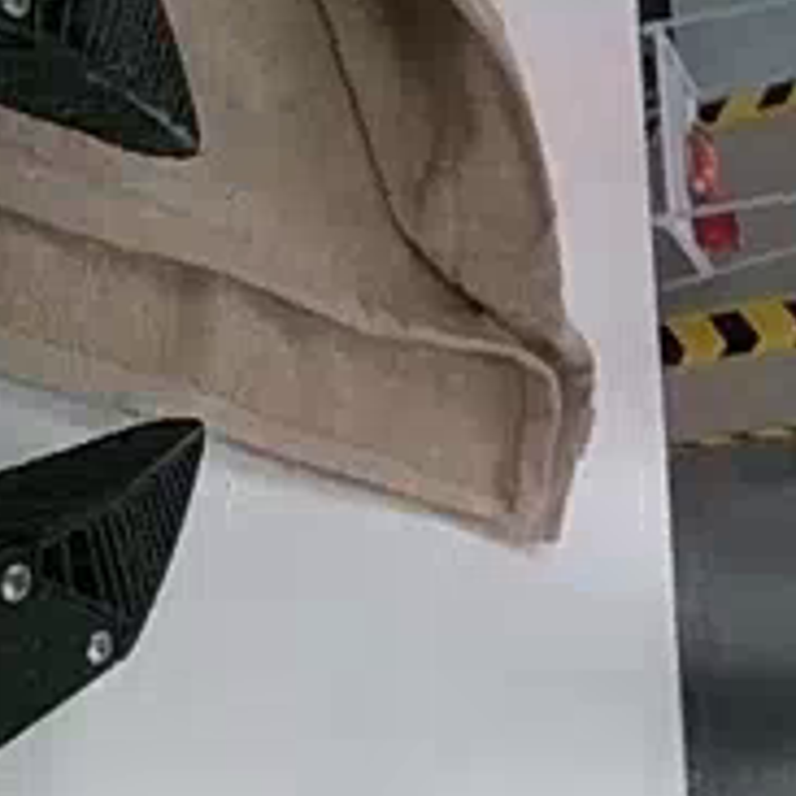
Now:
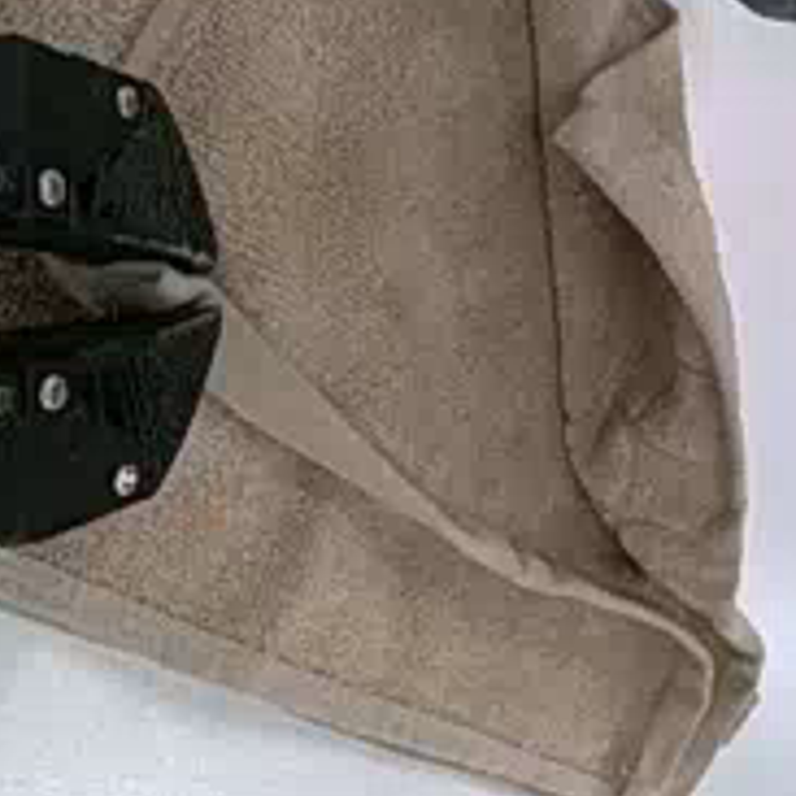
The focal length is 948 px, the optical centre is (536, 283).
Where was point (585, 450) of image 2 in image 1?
[410, 212]
